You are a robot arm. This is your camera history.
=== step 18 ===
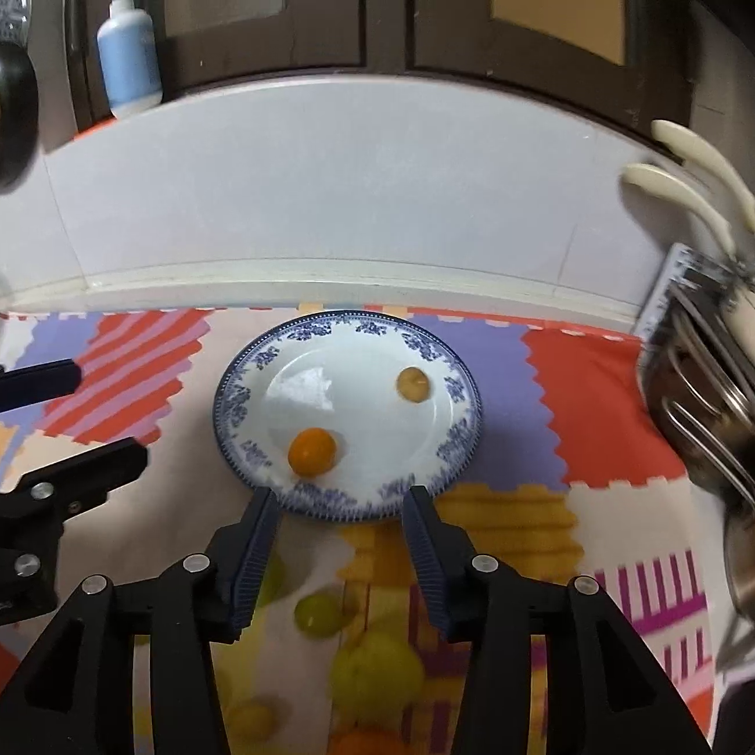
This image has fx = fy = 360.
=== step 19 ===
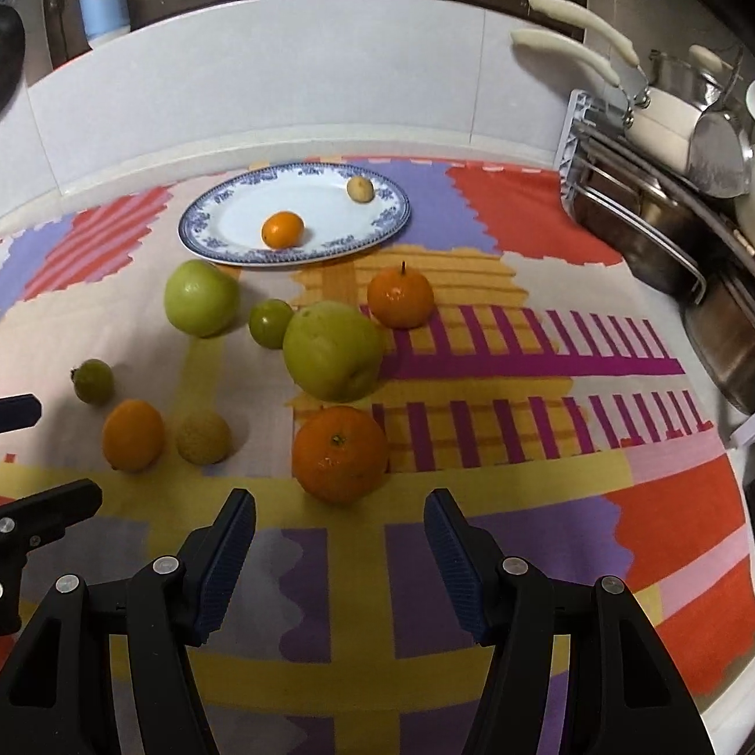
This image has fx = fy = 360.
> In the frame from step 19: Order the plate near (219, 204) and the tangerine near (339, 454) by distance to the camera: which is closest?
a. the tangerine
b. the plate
a
